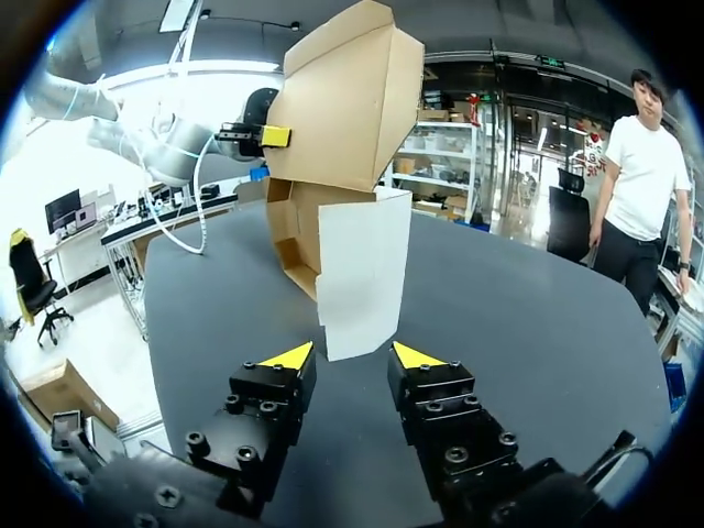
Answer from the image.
Which sits closer to the camera, the spot at 240,274 or the spot at 502,314, in this frame?
the spot at 502,314
what depth is the spot at 205,370 at
163 mm
How far away from the viewer does the spot at 303,133 sit?
202 mm
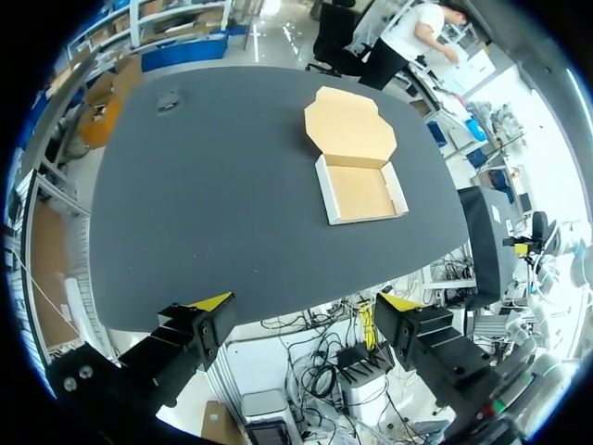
Which sits closer to the camera, the spot at 275,284 or the spot at 209,82, in this frame?
the spot at 275,284
what depth is the spot at 240,386 at
751 mm
How far away from the viewer does the spot at 397,308 sit?
77 mm
